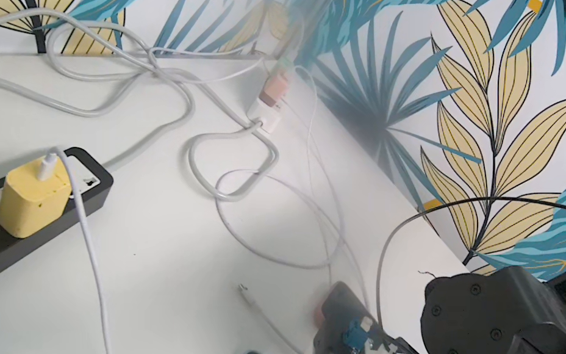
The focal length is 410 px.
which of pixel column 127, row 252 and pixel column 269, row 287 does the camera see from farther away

pixel column 269, row 287

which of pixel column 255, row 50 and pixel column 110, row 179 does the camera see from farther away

pixel column 255, row 50

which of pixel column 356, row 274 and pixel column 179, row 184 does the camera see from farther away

pixel column 356, row 274

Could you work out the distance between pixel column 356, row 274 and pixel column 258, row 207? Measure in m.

0.163 m

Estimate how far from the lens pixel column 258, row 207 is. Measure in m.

0.524 m

